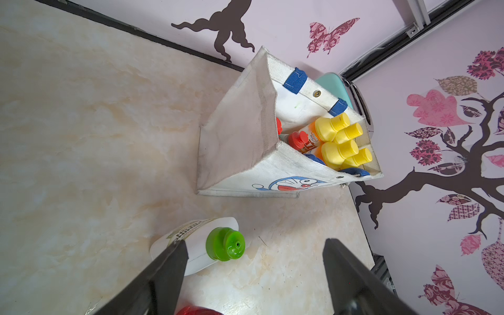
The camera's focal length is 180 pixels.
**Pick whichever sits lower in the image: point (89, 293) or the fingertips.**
point (89, 293)

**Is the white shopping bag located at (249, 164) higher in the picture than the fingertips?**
yes

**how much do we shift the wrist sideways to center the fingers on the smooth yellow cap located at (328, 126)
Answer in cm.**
right by 15.1 cm

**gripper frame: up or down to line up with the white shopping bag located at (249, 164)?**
down

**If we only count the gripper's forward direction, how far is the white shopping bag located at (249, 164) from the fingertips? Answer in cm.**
approximately 14.5 cm

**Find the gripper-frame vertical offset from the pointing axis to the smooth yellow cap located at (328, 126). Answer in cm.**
down by 3.1 cm

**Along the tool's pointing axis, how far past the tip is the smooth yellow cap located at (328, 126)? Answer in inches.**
approximately 10.9 in

